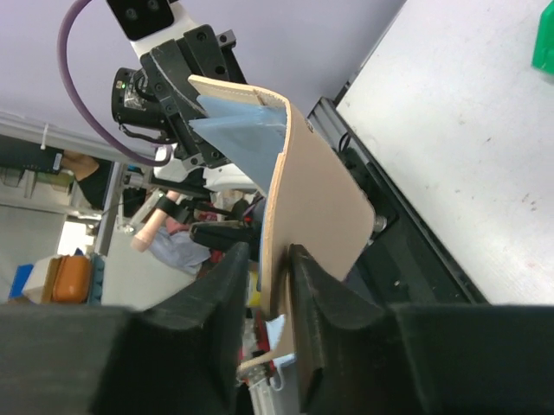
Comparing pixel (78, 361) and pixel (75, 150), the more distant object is pixel (75, 150).
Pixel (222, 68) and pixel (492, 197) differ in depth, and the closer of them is pixel (222, 68).
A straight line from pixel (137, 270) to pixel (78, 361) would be 2914 mm long.
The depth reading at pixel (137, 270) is 2692 mm.
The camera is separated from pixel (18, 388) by 28 mm.
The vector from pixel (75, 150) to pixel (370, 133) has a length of 612 mm.
